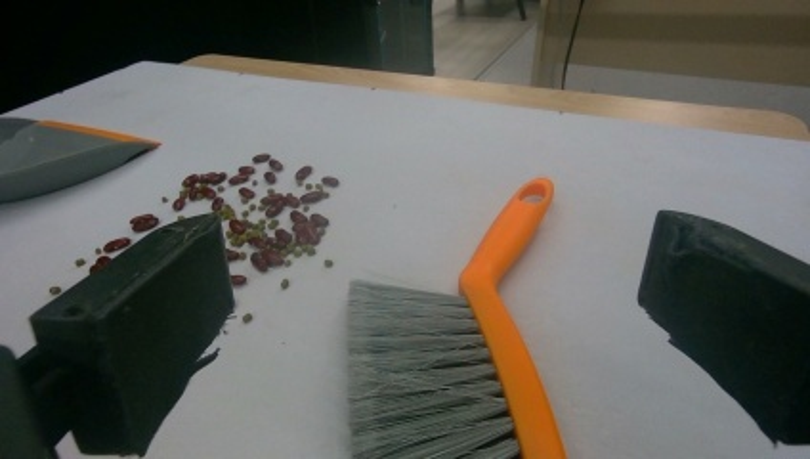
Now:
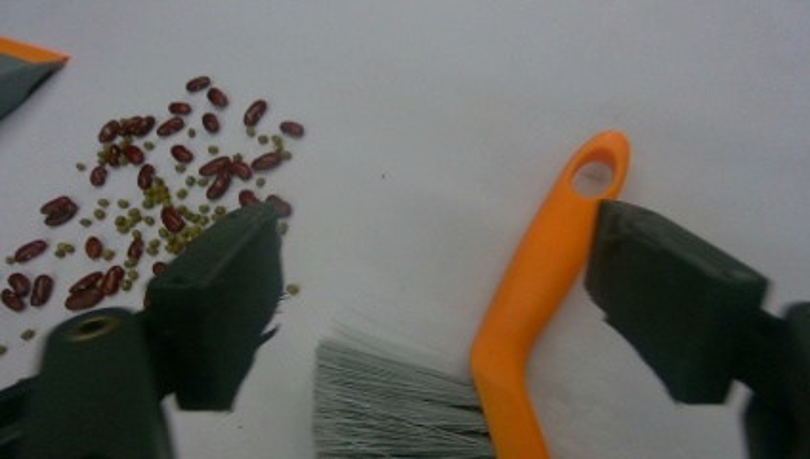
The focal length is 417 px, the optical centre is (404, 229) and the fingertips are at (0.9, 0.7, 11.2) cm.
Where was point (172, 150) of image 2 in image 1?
[239, 190]
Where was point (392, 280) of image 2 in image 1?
[402, 257]
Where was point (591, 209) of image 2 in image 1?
[532, 206]
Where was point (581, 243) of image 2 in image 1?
[528, 222]
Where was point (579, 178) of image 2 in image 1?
[525, 199]
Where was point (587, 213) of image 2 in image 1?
[530, 208]
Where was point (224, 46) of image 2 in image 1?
[281, 139]
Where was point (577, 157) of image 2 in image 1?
[523, 188]
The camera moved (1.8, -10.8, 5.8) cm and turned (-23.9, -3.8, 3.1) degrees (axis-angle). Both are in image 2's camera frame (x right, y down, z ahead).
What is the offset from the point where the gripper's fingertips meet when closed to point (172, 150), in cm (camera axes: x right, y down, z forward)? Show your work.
Same point in image 1: (239, 190)
Lens distortion: small
With the camera's turn undone = (239, 190) rotated by (23.9, 3.8, -3.1) degrees = (244, 9)
Parallax in y = 9 - 150 = -141 px
Pixels from centre = 9 - 229 = -220 px
Depth = (focal length × move down - pixels from centre × move ahead) / parallax = (417 × (-10.8) - (-220) × 5.8) / (-141) = (-4503.6 - (-1276)) / (-141) = -3227.6 / (-141) = 22.9 cm
Right of the camera = (x - centre x) × depth / focal length = (172 - 404) × 22.9 / 417 = -12.7 cm
Down from the camera = (y - centre y) × depth / focal length = (150 - 229) × 22.9 / 417 = -4.3 cm
Offset = (right, down, depth) - fingertips = (-12.7, -4.3, 22.9) - (0.9, 0.7, 11.2) = (-13.6, -5.0, 11.7) cm
Between the fingers? no
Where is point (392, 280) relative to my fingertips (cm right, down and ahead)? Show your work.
Same point in image 1: (402, 257)
Lens distortion: small
With the camera's turn undone = (402, 257) rotated by (23.9, 3.8, -3.1) degrees = (427, 76)
Parallax in y = 76 - 280 = -204 px
Pixels from centre = 76 - 229 = -153 px
Depth = (focal length × move down - pixels from centre × move ahead) / parallax = (417 × (-10.8) - (-153) × 5.8) / (-204) = (-4503.6 - (-887.4)) / (-204) = -3616.2 / (-204) = 17.7 cm
Right of the camera = (x - centre x) × depth / focal length = (392 - 404) × 17.7 / 417 = -0.5 cm
Down from the camera = (y - centre y) × depth / focal length = (280 - 229) × 17.7 / 417 = 2.2 cm
Offset = (right, down, depth) - fingertips = (-0.5, 2.2, 17.7) - (0.9, 0.7, 11.2) = (-1.4, 1.5, 6.5) cm
Between the fingers? no
